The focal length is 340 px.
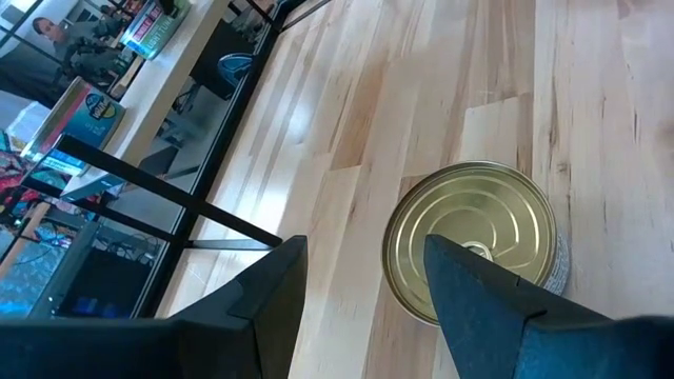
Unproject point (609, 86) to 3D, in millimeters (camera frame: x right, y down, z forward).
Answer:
(146, -57, 182)

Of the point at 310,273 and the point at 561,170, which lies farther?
the point at 310,273

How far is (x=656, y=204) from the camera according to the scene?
5.74 inches

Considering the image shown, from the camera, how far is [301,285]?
0.304 ft

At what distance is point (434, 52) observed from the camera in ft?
0.967

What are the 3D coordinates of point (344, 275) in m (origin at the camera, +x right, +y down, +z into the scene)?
(0.004, 0.059, 0.244)

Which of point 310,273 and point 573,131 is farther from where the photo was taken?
point 310,273

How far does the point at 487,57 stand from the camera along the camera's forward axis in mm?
252

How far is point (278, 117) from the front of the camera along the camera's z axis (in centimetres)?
43.9

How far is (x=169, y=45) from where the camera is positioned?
1.078 ft

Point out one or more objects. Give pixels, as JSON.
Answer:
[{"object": "gold-toned tin", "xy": [475, 244]}]

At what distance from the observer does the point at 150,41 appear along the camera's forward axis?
1.188ft

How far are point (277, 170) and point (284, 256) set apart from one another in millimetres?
300

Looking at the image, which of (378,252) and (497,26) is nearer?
(378,252)

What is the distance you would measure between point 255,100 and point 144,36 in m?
0.181

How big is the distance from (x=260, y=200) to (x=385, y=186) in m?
0.166

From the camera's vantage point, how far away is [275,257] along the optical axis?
8.6 centimetres

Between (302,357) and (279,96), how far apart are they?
344 millimetres
